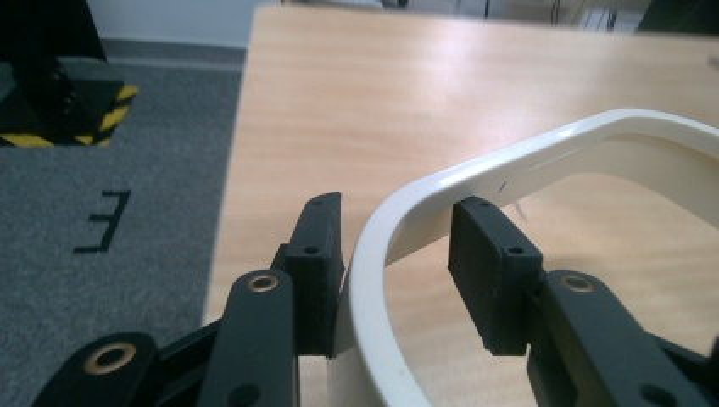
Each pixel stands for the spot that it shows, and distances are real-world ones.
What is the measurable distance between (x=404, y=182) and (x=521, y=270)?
15.4cm

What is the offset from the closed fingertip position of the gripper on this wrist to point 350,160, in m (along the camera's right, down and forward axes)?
(-0.016, -0.034, 0.117)

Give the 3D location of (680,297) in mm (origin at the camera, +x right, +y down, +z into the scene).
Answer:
(166, 49, 190)

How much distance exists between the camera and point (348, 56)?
32.6cm

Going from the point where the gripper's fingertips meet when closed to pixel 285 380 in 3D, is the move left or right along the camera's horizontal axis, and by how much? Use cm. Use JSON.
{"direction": "left", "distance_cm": 1.9}

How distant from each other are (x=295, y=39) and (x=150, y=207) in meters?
0.77

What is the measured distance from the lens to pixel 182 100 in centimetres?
123.2

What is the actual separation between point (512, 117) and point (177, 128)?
3.618ft

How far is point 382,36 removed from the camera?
0.36m

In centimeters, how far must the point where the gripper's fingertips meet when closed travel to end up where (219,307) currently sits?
8.7

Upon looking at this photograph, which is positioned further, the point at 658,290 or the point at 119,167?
the point at 119,167

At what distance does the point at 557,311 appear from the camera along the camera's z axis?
2.47 inches

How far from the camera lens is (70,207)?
0.89m

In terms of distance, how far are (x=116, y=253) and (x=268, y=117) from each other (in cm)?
77.7

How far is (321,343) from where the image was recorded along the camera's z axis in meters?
0.08

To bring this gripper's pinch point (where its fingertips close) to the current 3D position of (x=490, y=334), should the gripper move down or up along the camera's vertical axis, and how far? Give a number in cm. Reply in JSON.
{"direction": "down", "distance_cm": 2.0}

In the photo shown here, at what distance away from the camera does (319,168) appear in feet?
0.73

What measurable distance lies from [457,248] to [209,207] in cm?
94.5

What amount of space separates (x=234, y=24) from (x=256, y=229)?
1.37m

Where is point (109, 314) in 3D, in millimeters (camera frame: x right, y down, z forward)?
(-508, 225, 740)

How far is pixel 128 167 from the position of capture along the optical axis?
100.4cm

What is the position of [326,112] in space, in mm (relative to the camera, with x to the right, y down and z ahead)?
(-24, -65, 263)

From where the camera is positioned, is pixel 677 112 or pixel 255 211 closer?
pixel 255 211

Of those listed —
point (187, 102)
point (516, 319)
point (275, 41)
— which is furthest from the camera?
point (187, 102)

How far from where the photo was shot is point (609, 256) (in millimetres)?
203

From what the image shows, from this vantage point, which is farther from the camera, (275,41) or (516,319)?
(275,41)

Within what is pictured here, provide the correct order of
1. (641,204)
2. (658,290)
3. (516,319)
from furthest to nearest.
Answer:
(641,204), (658,290), (516,319)
